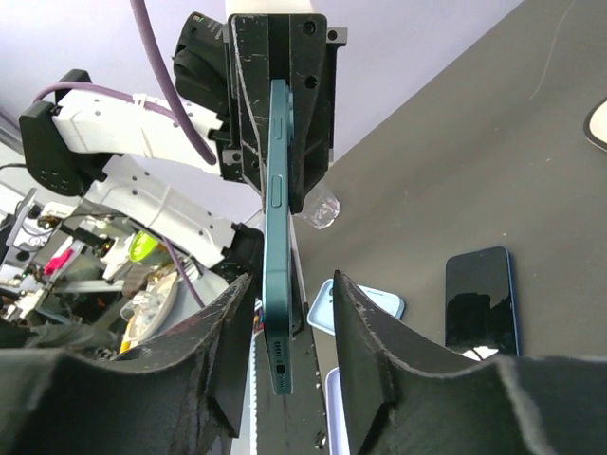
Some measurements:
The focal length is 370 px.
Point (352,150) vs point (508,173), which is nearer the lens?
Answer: point (508,173)
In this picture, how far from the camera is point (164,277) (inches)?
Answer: approx. 40.3 inches
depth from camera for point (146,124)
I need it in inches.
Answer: approx. 14.8 inches
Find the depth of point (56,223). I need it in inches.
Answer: approx. 32.7 inches
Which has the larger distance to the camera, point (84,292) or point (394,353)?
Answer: point (84,292)
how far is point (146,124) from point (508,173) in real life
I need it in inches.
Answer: approx. 16.8 inches
